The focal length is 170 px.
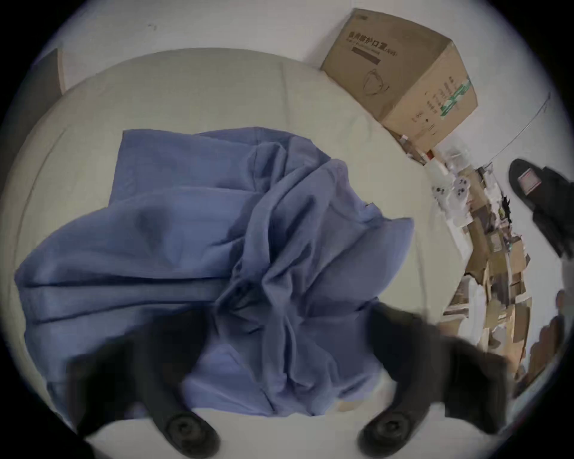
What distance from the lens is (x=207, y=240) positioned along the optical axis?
0.108 meters

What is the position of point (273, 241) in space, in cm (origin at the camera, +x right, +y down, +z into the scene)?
(-0.9, 0.7, 10.8)

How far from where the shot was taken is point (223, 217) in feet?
0.372

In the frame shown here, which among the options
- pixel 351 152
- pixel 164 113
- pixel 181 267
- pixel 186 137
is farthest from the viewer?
pixel 351 152

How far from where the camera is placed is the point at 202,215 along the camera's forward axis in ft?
0.356

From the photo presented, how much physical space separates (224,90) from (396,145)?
1.733 feet

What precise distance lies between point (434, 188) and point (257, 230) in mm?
669

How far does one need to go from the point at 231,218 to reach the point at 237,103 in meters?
0.241

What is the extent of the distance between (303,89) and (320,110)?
11.6 cm

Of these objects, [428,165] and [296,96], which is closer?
[296,96]

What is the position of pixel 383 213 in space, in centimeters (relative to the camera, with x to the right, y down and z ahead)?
(15.2, -2.6, 24.1)

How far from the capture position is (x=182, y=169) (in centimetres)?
12.8

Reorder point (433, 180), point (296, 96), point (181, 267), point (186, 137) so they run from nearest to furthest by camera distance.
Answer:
point (181, 267) < point (186, 137) < point (296, 96) < point (433, 180)

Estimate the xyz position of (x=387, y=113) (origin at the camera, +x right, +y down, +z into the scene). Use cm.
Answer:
(36.5, -42.7, 45.4)

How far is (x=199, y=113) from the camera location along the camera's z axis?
19.1 cm

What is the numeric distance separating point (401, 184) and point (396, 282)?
0.793 feet

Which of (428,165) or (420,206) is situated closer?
(420,206)

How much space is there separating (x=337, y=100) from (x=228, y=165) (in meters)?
0.493

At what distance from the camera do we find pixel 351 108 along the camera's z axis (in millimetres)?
428

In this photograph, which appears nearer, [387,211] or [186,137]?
[186,137]

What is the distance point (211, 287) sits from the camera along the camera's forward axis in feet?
0.337

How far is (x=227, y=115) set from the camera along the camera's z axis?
20.6 cm

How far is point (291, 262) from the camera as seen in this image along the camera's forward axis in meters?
0.100
